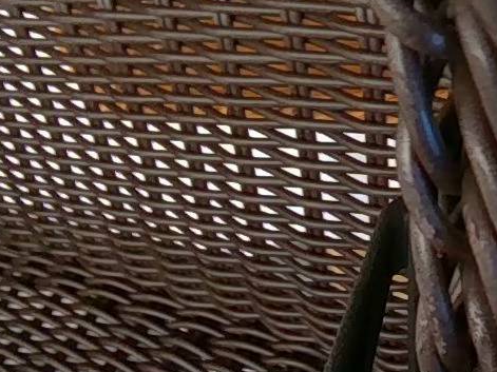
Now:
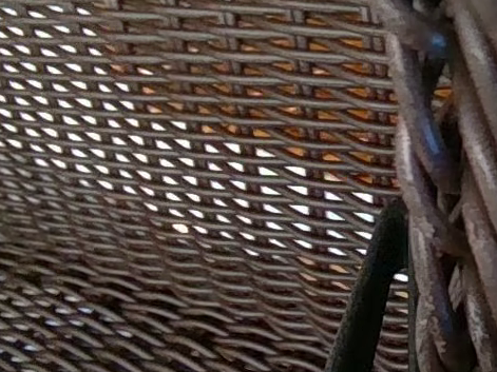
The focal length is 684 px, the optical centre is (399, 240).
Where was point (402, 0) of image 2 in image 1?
on the gripper
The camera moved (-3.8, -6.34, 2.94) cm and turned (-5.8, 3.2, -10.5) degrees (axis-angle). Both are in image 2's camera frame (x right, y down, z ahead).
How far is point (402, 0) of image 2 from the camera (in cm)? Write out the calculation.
In image 1: it moves with the camera, so can't triangulate
Depth ≈ 7.3 cm
